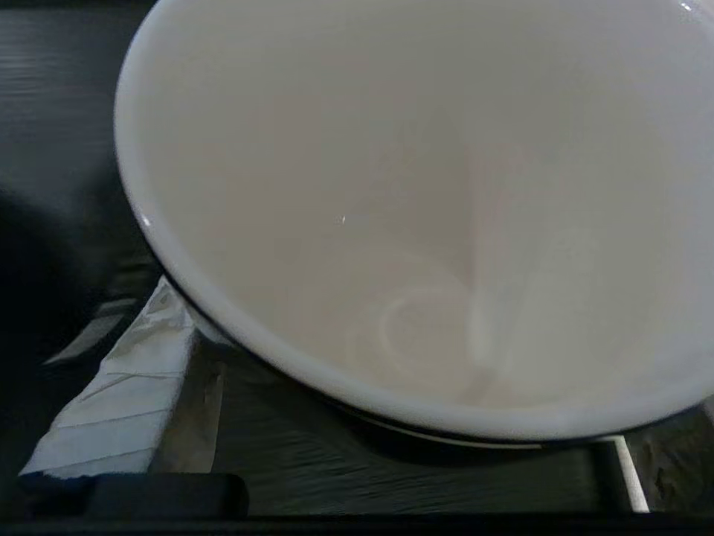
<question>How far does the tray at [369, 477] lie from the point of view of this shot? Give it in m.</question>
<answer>0.147 m</answer>
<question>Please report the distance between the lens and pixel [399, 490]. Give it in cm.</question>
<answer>14.6 cm</answer>
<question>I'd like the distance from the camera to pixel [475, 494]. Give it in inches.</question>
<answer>5.8 in</answer>
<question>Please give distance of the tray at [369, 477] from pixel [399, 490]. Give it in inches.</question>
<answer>0.4 in</answer>
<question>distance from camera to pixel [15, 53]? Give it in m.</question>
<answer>0.190 m</answer>
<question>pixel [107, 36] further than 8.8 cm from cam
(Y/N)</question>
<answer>Y</answer>
